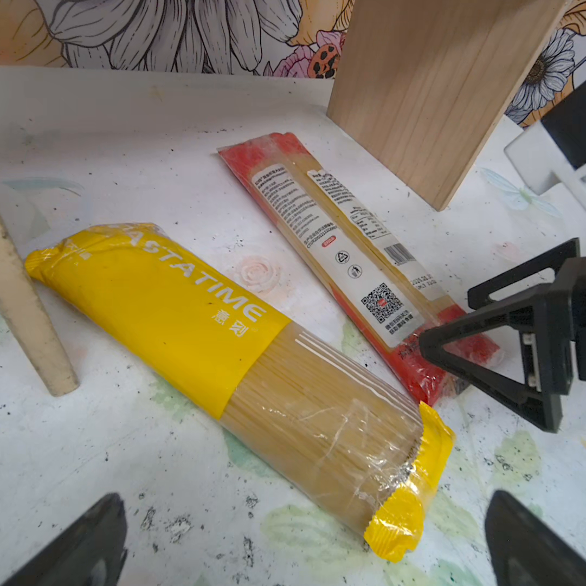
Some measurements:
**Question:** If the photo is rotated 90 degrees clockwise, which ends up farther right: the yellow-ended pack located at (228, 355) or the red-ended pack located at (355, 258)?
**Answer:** the red-ended pack

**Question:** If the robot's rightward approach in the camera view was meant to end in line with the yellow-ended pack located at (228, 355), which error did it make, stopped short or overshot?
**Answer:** overshot

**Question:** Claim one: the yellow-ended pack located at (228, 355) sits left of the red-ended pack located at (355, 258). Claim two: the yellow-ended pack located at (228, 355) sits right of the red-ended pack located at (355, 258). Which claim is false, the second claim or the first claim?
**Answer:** the second claim

